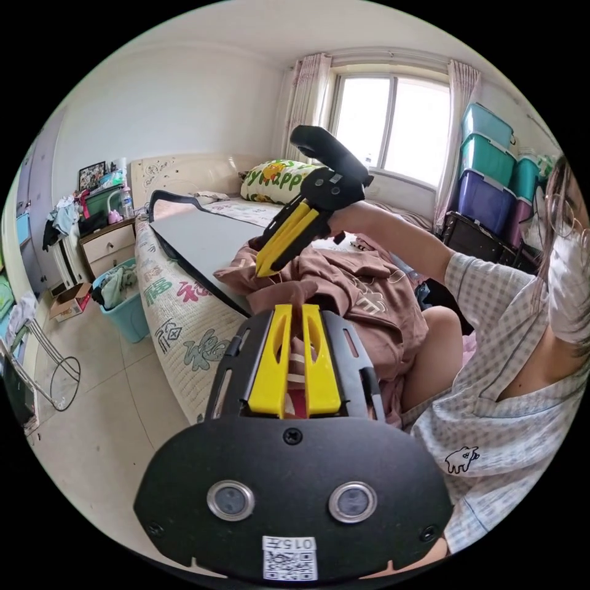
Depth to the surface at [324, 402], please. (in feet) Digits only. 0.2
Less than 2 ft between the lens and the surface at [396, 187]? no
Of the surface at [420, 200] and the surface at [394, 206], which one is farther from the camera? surface at [394, 206]
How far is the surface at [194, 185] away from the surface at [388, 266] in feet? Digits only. 6.9
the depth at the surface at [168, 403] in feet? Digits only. 1.7
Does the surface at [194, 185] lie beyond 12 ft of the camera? no
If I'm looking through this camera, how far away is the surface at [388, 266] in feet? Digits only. 1.6
